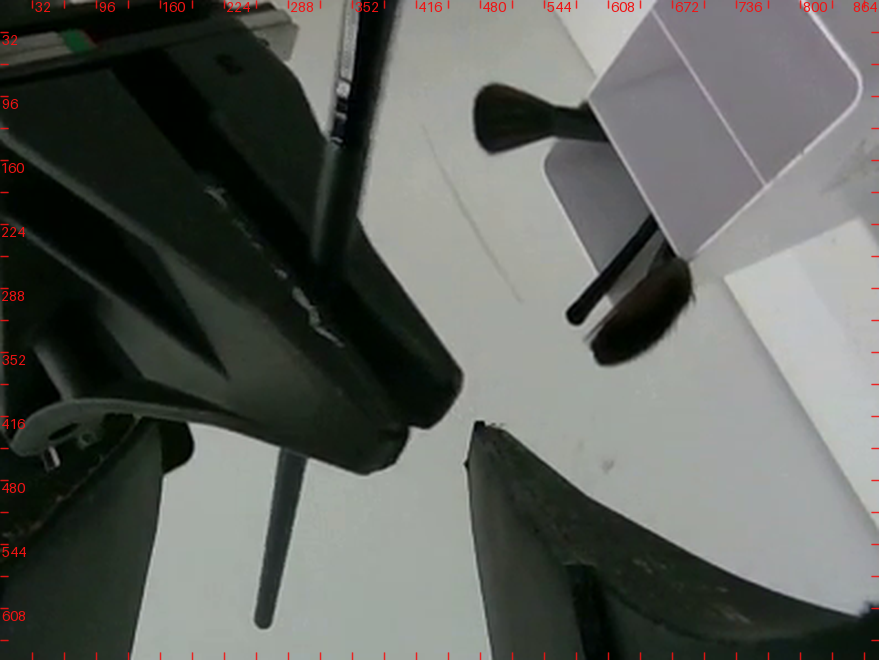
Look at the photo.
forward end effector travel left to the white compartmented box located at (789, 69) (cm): 21.2
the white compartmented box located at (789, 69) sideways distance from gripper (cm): 17.8 to the right
